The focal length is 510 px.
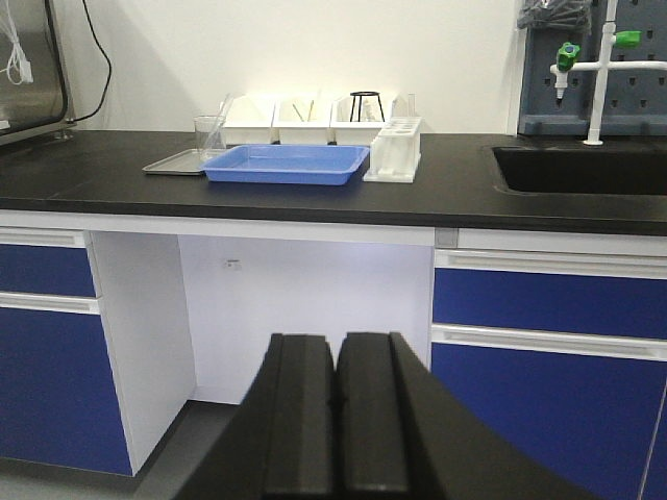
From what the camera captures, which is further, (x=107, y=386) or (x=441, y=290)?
(x=107, y=386)

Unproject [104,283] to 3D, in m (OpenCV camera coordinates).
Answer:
(-0.466, 0.101, 1.069)

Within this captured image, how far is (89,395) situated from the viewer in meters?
1.146

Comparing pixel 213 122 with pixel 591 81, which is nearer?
pixel 213 122

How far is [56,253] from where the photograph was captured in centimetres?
102.2

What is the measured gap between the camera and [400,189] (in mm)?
964

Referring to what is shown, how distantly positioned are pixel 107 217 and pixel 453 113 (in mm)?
981

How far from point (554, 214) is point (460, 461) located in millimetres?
805

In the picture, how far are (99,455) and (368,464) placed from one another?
134.7 centimetres

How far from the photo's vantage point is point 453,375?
3.095 feet

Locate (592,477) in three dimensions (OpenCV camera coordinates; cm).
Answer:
(48.9, 45.4, 96.6)

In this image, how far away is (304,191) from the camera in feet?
3.173

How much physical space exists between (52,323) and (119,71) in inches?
35.41

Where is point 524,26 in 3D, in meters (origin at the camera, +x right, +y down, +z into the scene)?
(0.484, -0.522, 1.290)

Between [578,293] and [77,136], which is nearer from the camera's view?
[578,293]

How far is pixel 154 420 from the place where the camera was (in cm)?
130.4

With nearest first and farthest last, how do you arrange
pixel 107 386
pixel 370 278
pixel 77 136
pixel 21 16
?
pixel 107 386 → pixel 370 278 → pixel 21 16 → pixel 77 136

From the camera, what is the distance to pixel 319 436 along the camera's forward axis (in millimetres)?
80

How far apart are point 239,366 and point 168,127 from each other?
797 millimetres

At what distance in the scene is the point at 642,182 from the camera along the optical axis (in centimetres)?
123.7

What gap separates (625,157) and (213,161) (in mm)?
960

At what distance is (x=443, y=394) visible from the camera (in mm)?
89

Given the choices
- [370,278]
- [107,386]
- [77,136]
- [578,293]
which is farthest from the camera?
[77,136]
